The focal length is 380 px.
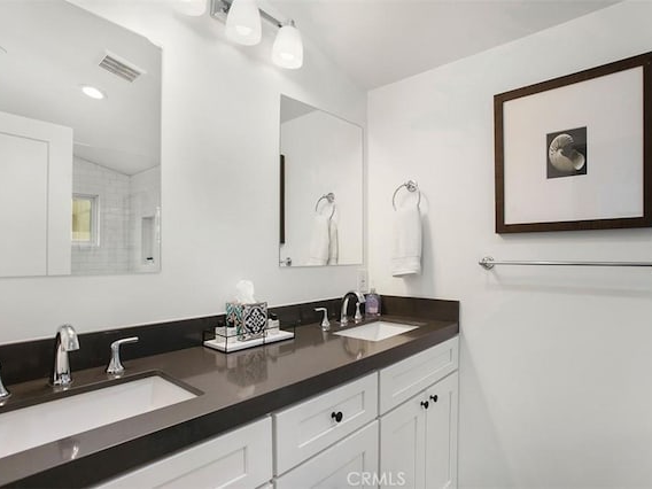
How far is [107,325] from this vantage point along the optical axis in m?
1.16

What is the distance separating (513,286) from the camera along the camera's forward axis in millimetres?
1636

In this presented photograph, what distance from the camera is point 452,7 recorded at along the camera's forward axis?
1.55m

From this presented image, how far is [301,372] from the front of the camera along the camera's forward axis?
1.05 meters

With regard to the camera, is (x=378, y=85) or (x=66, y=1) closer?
(x=66, y=1)

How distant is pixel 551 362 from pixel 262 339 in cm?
118

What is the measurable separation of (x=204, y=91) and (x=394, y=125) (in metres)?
1.03

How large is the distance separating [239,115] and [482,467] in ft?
6.15

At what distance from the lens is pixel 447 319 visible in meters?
1.82

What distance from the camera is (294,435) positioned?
0.97 meters

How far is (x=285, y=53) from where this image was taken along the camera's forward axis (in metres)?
1.54

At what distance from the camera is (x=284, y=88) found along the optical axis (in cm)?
171

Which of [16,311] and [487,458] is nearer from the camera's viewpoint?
[16,311]

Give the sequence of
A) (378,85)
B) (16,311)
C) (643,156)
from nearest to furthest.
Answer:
(16,311) < (643,156) < (378,85)

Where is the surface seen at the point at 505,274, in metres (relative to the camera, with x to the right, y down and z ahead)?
(0.80, 0.13, 1.66)

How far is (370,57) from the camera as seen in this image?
6.22ft

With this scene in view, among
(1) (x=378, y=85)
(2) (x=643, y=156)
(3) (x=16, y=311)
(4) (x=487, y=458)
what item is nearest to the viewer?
(3) (x=16, y=311)

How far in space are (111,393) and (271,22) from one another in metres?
1.43

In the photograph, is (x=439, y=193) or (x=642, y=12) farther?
(x=439, y=193)

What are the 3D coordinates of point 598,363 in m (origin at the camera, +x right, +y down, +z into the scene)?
(1.05, 0.46, 1.43)

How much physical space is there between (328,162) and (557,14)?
1.14 metres

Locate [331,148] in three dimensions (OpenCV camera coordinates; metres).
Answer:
(0.03, -0.50, 1.96)

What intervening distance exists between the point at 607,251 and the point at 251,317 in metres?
1.36
